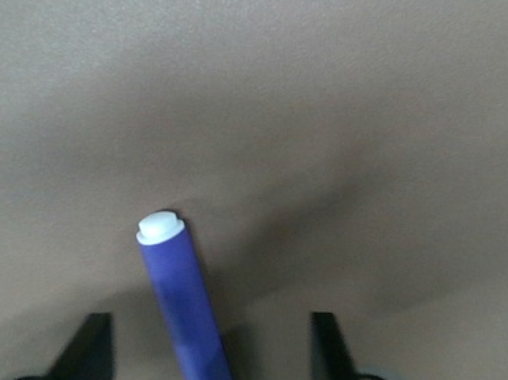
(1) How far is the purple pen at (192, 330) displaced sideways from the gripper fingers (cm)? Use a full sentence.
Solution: The TCP must translate sideways to align with the purple pen at (192, 330), by 0.5 cm to the left.
